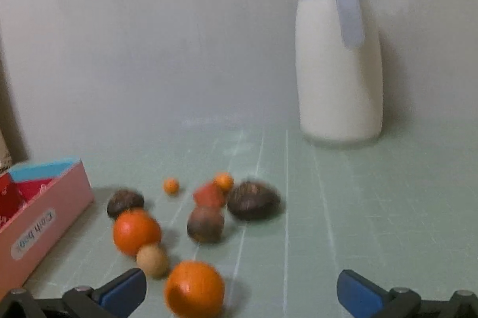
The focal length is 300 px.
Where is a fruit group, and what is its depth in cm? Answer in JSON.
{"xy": [193, 289], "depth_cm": 16.0}
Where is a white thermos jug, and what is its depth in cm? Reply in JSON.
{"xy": [339, 59], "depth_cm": 32.5}
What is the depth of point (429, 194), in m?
0.261
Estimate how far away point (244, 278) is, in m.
0.206
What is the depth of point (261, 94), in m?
0.500
